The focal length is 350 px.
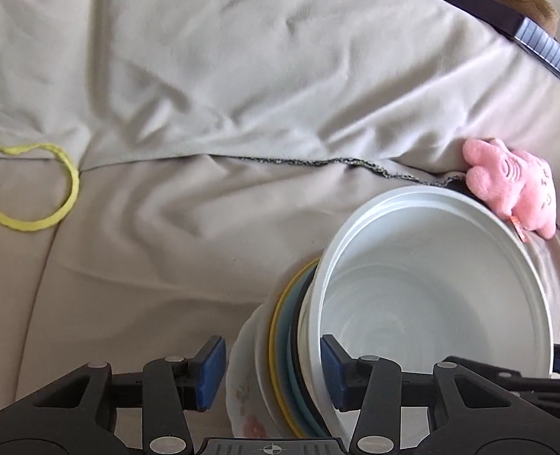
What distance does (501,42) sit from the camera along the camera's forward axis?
42.1 cm

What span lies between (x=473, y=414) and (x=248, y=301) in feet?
0.792

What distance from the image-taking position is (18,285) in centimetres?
26.0

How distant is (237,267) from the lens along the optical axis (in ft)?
1.036

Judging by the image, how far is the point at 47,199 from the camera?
1.111ft

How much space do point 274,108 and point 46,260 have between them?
33.0 cm

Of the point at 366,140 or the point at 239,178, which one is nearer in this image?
the point at 239,178

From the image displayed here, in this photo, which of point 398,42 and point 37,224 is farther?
point 398,42

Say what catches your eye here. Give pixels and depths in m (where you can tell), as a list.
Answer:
- pink plush toy [509,182]: 0.485 m
- white bowl [434,286]
- floral plate [243,390]
- grey-covered sofa [175,229]: 0.334 m

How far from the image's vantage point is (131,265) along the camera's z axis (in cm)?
29.9

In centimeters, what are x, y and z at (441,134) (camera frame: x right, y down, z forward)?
(25.0, -14.9, 49.6)

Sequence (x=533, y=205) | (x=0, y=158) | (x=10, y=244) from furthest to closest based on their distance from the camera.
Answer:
(x=533, y=205) → (x=0, y=158) → (x=10, y=244)

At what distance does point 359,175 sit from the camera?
473 mm

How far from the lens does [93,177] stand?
1.267 ft

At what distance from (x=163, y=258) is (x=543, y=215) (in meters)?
0.609

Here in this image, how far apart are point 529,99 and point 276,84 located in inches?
18.14

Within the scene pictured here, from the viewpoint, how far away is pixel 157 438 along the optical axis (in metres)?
0.059

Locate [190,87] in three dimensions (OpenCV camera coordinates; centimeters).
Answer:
(-11.0, -17.8, 41.1)
